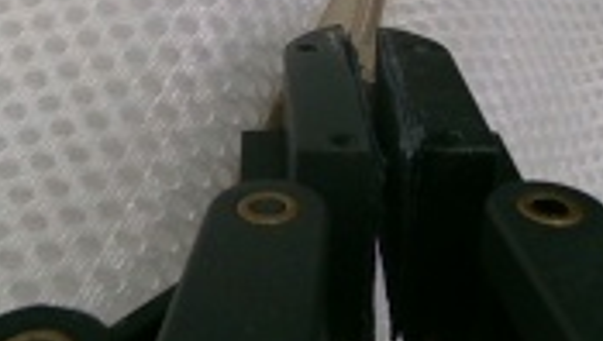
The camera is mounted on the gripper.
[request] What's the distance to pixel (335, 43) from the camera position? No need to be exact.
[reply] It's roughly 10 cm from the lens.
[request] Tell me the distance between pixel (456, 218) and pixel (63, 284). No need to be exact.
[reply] Approximately 5 cm.
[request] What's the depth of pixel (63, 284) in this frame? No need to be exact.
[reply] 10 cm or so.
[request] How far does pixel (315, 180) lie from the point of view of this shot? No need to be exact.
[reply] 8 cm.
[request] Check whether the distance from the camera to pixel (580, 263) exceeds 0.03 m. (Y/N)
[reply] Y
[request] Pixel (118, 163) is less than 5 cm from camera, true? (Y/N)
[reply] N
